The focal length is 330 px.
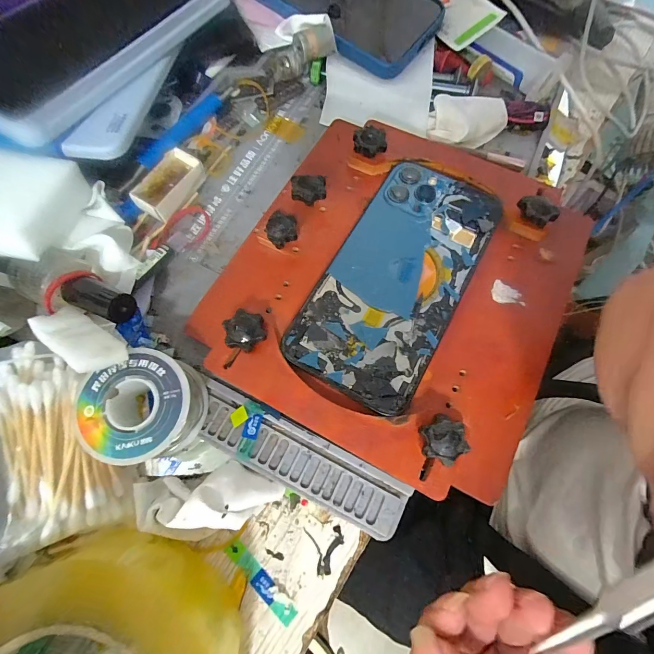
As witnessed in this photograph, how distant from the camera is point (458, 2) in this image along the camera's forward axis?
0.27 m

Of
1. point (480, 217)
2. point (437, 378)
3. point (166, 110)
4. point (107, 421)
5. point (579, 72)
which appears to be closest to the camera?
point (107, 421)

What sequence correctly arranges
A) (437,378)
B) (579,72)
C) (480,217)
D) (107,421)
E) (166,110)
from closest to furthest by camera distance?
1. (107,421)
2. (437,378)
3. (480,217)
4. (166,110)
5. (579,72)

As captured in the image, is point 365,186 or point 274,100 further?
point 274,100

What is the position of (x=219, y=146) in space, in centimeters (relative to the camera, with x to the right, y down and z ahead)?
(-8.1, -13.6, 25.0)

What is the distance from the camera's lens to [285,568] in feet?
0.57

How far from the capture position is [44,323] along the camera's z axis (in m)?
0.17

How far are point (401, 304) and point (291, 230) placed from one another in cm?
7.9

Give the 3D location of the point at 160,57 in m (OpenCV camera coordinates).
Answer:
(-0.110, -0.179, 0.220)

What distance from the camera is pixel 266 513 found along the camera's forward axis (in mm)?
181

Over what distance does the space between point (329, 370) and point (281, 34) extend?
272mm

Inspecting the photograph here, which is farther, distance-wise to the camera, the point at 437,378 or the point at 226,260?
the point at 226,260

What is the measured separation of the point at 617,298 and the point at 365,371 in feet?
0.37

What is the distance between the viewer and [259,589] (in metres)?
0.17

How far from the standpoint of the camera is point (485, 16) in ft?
0.86

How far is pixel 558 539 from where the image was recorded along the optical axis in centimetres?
26.4

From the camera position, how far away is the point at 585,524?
9.90 inches

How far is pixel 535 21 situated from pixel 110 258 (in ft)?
1.28

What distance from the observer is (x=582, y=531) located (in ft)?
0.82

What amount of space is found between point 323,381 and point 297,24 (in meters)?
0.27

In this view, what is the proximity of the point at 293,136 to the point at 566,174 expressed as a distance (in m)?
0.22

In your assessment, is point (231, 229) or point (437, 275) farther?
point (231, 229)

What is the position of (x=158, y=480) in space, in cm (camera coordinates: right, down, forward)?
(-9.2, 8.4, 18.2)
